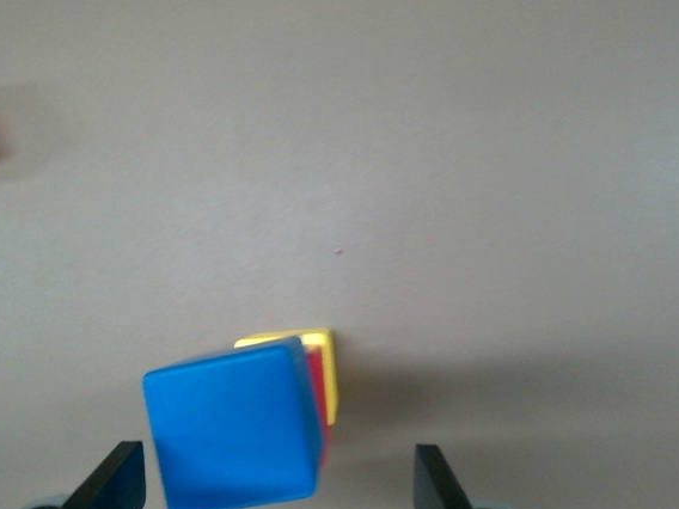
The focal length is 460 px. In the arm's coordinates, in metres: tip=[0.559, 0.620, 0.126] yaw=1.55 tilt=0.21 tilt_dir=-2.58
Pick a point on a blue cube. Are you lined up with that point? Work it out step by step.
Blue cube: pixel (234, 436)
Spot straight below the gripper: (284, 456)
Gap right in the image ≈ -0.012 m
Gap up in the image ≈ 0.013 m
Image right, in the arm's axes = (cos(yaw), sin(yaw)) = (cos(1.55), sin(1.55)) = (0.021, 1.000)
Image up, in the arm's axes = (-sin(yaw), cos(yaw)) = (-1.000, 0.021)
Move = gap right · image right + gap up · image up = -0.012 · (0.021, 1.000) + 0.013 · (-1.000, 0.021) = (-0.013, -0.012) m
Goal = tip + move = (0.559, 0.620) + (-0.013, -0.012) = (0.546, 0.608) m
Distance to move = √((-0.013)² + (-0.012)²) = 0.018 m
Lined up (within 0.02 m)? 0.018 < 0.02, so yes
